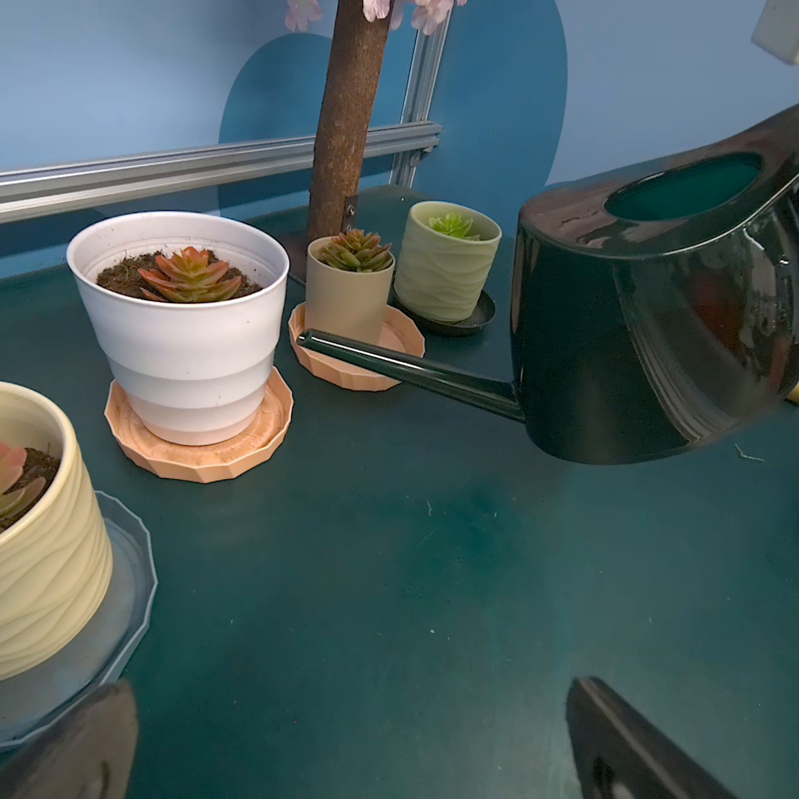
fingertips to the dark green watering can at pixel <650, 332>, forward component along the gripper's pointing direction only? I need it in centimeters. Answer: Something like 14.3 cm.
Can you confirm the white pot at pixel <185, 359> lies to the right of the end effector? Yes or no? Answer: no
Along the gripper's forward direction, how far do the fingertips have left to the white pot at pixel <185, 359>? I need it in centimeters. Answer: Approx. 18.7 cm.
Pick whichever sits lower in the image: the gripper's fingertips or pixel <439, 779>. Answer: In the image, pixel <439, 779> appears lower than the gripper's fingertips.
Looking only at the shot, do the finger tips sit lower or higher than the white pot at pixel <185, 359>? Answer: The finger tips are lower in the shot.
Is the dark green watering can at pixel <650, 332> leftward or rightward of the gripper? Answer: The answer is right.
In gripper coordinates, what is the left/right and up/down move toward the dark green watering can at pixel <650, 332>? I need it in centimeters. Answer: It's 13.9 cm to the right and 3.0 cm up in the gripper's frame.
